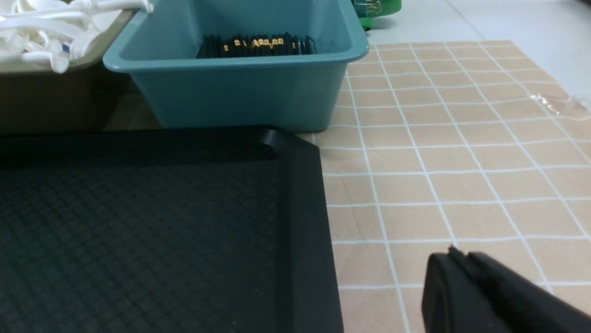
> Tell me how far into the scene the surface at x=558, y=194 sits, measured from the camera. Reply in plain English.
Approximately 34.7 cm.
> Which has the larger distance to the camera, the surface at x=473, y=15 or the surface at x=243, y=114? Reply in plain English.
The farther one is the surface at x=473, y=15.
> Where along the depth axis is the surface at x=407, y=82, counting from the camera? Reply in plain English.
Maybe 51.4 cm.
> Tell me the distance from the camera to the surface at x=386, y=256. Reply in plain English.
Somewhere near 30.1 cm.
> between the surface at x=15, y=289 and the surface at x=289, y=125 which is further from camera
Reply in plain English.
Probably the surface at x=289, y=125.
